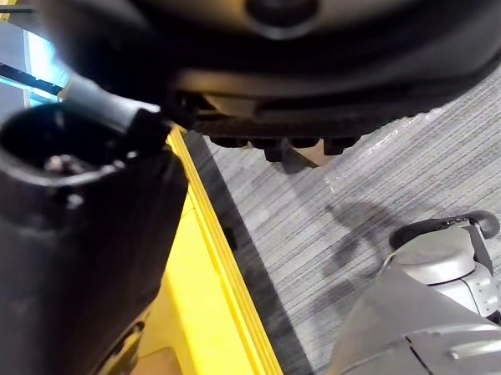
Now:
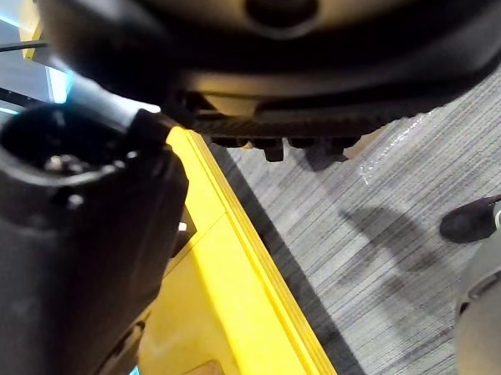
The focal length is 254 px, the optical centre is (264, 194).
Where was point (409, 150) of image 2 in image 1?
[374, 165]
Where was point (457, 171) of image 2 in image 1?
[413, 190]
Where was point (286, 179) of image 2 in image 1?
[259, 177]
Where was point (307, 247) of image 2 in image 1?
[272, 245]
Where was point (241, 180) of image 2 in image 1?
[215, 174]
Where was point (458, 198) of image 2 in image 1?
[410, 215]
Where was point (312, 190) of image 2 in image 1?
[283, 191]
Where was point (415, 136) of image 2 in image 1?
[381, 152]
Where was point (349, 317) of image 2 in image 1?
[302, 314]
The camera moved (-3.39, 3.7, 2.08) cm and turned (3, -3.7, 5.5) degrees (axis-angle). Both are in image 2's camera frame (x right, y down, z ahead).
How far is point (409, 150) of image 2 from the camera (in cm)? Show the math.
Match in image 1: (374, 165)
Lens distortion: small
Corrected for the turn = (374, 165) rotated by (-3, 3.7, -5.5) degrees = (391, 166)
Parallax in x = 391 - 409 = -18 px
Pixels from centre = 391 - 264 = 127 px
Depth = (focal length · move right - pixels from centre · move ahead) / parallax = (254 · (-3.39) - 127 · 2.08) / (-18) = (-861.06 - 264.16) / (-18) = -1125.22 / (-18) = 62.5 cm
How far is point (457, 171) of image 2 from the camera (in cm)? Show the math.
Match in image 1: (413, 190)
Lens distortion: small
Corrected for the turn = (413, 190) rotated by (-3, 3.7, -5.5) degrees = (435, 188)
Parallax in x = 435 - 457 = -22 px
Pixels from centre = 435 - 264 = 171 px
Depth = (focal length · move right - pixels from centre · move ahead) / parallax = (254 · (-3.39) - 171 · 2.08) / (-22) = (-861.06 - 355.68) / (-22) = -1216.74 / (-22) = 55.3 cm
